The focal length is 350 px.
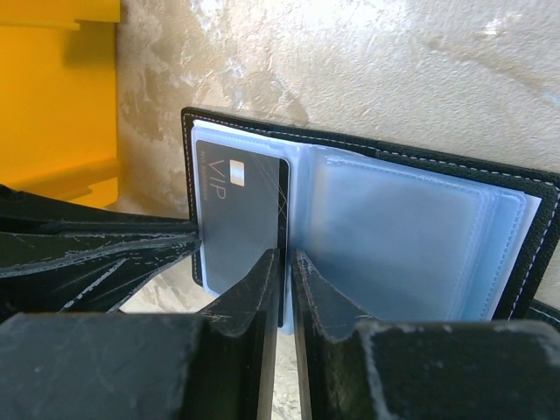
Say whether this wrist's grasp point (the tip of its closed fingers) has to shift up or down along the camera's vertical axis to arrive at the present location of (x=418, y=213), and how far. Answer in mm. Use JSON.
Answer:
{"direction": "up", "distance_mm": 18}

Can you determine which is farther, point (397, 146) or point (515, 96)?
point (397, 146)

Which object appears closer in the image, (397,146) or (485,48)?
(485,48)

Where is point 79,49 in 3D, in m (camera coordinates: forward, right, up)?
(0.164, -0.101, 0.080)

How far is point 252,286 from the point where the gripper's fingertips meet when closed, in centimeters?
4.9

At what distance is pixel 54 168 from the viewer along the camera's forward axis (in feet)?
0.595

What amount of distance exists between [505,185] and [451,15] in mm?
52

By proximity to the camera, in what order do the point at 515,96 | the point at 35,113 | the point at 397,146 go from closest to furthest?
the point at 515,96 < the point at 397,146 < the point at 35,113

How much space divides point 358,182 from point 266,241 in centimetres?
5.5

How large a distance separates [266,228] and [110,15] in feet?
0.415

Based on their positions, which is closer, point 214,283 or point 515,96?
point 515,96

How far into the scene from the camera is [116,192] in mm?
232

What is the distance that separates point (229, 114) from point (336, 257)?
7.9cm

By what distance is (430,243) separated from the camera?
119mm

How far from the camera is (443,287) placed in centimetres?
12.1

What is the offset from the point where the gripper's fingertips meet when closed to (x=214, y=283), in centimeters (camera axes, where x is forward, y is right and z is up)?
(4.5, -3.9, -2.0)

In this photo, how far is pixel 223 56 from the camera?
0.146 meters

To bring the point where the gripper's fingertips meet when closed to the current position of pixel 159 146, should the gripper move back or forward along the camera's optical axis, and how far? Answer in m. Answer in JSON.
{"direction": "forward", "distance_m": 0.043}

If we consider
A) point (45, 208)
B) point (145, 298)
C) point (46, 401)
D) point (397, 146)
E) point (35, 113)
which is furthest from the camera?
point (145, 298)

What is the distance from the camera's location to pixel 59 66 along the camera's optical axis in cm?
16.1

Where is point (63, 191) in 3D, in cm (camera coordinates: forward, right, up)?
(18.7, -12.3, 1.3)

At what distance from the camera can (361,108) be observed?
12.1 centimetres

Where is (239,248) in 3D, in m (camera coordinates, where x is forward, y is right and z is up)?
(0.172, -0.024, -0.016)

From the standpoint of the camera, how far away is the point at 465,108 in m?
0.103

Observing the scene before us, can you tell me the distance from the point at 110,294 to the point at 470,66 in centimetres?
17.6

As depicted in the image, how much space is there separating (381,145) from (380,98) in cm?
1.6

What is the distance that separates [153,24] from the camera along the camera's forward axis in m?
0.163
